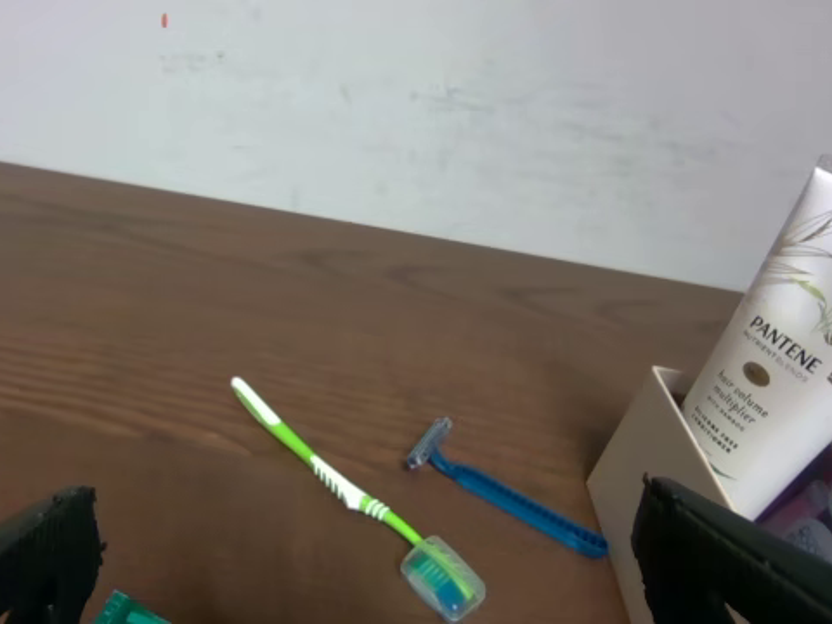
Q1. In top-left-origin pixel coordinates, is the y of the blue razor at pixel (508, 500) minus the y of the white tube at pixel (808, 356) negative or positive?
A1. positive

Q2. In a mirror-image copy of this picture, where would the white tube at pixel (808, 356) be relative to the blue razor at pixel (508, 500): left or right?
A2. left

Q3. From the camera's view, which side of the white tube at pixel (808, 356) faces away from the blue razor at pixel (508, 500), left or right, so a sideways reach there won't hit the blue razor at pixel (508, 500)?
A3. right

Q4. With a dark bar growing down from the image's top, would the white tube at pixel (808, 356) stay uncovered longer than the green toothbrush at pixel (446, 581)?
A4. no

